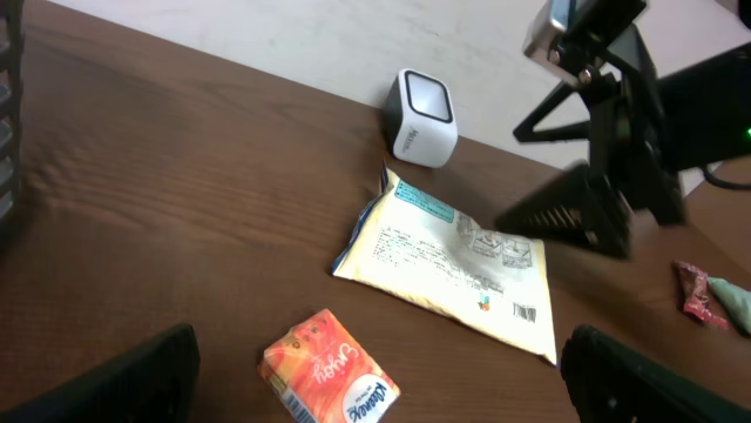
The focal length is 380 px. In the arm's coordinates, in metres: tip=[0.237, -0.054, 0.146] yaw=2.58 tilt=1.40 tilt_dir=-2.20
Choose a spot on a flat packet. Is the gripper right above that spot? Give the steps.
Flat packet: pixel (446, 264)
Spot straight below the gripper: below the picture
Error right in the picture ~ 0.126 m
Error up in the picture ~ 0.199 m
Picture right, in the arm's axes = (cos(yaw), sin(yaw)) = (cos(2.58), sin(2.58)) = (-0.846, 0.533)
Picture up, in the arm's axes = (-sin(yaw), cos(yaw)) = (-0.533, -0.846)
Move = error right * picture right + error up * picture up = 0.126 * (-0.846, 0.533) + 0.199 * (-0.533, -0.846) = (-0.213, -0.101) m
Target = tip + move = (0.237, -0.054) + (-0.213, -0.101) = (0.024, -0.155) m
Length of the move = sqrt((-0.213)**2 + (-0.101)**2) = 0.236 m
Lined up (within 0.02 m)? 0.236 >= 0.02, so no
